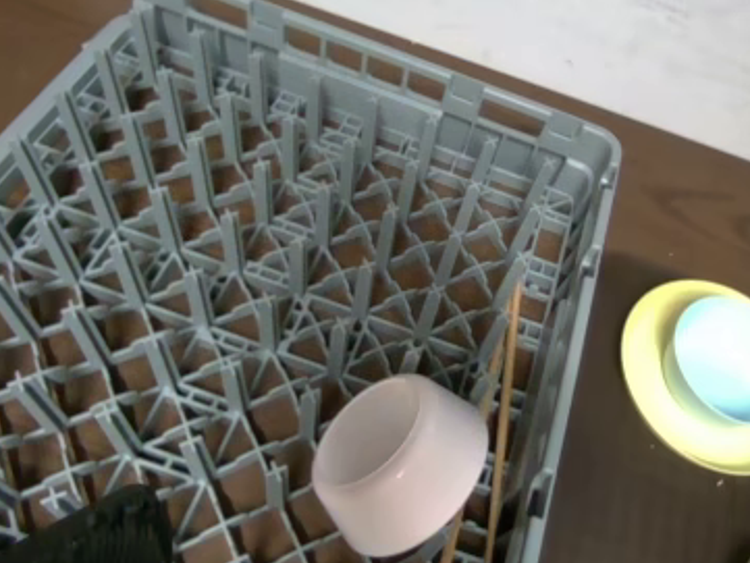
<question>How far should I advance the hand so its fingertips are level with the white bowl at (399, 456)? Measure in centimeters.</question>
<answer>24.1 cm</answer>
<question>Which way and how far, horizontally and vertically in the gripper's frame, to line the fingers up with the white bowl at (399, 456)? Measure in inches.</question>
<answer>left by 1.7 in, down by 7.5 in</answer>
